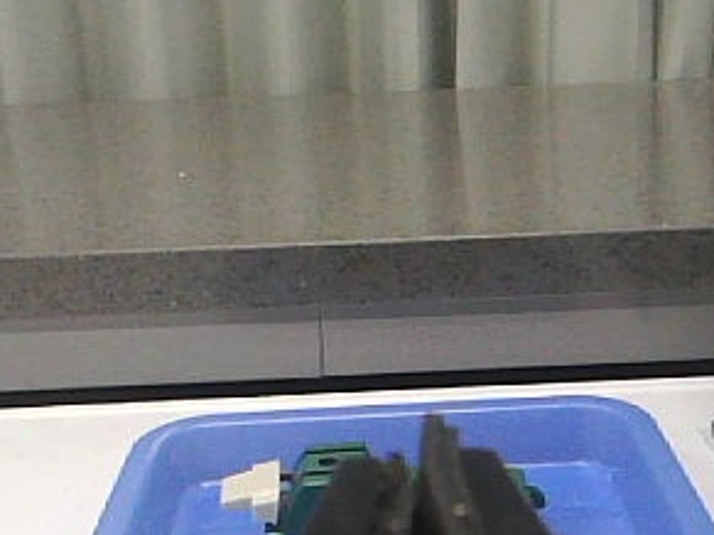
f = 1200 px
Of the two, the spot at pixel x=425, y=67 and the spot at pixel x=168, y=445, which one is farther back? The spot at pixel x=425, y=67
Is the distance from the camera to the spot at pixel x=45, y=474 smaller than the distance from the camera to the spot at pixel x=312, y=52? Yes
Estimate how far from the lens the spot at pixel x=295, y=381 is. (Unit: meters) 0.74m
